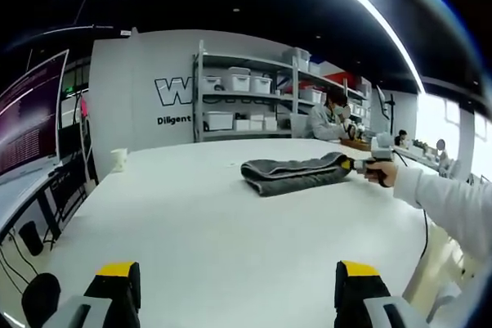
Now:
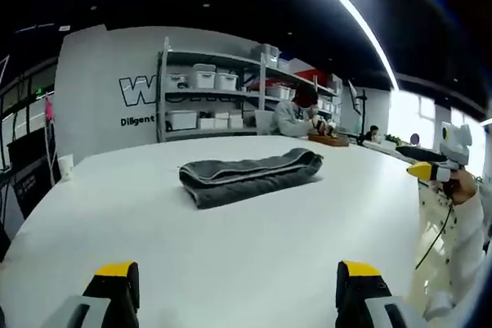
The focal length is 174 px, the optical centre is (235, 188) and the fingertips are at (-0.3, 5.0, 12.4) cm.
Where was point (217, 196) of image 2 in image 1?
[275, 188]
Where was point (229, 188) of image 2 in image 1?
[283, 182]
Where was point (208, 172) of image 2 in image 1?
[266, 169]
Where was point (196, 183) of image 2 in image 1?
[258, 177]
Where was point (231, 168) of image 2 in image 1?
[283, 166]
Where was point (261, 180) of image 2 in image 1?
[307, 177]
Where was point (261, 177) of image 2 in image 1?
[306, 175]
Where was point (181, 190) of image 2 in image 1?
[243, 183]
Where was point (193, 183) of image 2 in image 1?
[255, 177]
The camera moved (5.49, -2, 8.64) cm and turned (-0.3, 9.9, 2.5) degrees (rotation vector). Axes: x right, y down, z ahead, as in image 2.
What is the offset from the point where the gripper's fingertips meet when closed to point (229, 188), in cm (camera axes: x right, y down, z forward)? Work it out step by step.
Same point in image 1: (283, 182)
Lens distortion: too large to triangulate
Estimated depth ≈ 32.1 cm
Right of the camera = (x − centre x) × depth ÷ focal length = (229 − 235) × 32.1 ÷ 174 = -1.1 cm
Down from the camera = (y − centre y) × depth ÷ focal length = (188 − 188) × 32.1 ÷ 174 = 0.0 cm
Offset = (right, down, depth) − fingertips = (-1.1, 0.0, 32.1) − (-0.3, 5.0, 12.4) = (-0.8, -5.0, 19.7) cm
Would closing now pinch that exact spot? no
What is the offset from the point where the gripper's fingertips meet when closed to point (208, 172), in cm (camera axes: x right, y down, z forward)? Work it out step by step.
Same point in image 1: (266, 169)
Lens distortion: small
With the camera's turn undone = (266, 169) rotated by (0.3, -9.9, -2.5) degrees = (235, 168)
Disparity in x = 235 − 208 = 27 px
Pixels from centre = 235 − 235 = 0 px
Depth = (focal length × move right − pixels from centre × move ahead) ÷ disparity = (174 × 5.49 − 0 × 8.64) ÷ 27 = (955.26 − 0) ÷ 27 = 955.26 ÷ 27 = 35.4 cm
Right of the camera = (x − centre x) × depth ÷ focal length = (208 − 235) × 35.4 ÷ 174 = -5.5 cm
Down from the camera = (y − centre y) × depth ÷ focal length = (172 − 188) × 35.4 ÷ 174 = -3.3 cm
Offset = (right, down, depth) − fingertips = (-5.5, -3.3, 35.4) − (-0.3, 5.0, 12.4) = (-5.2, -8.3, 23.0) cm
Would closing now pinch that exact spot? no
